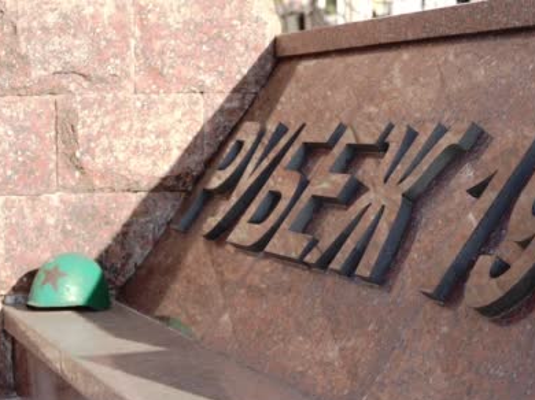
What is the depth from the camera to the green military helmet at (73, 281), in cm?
496.9
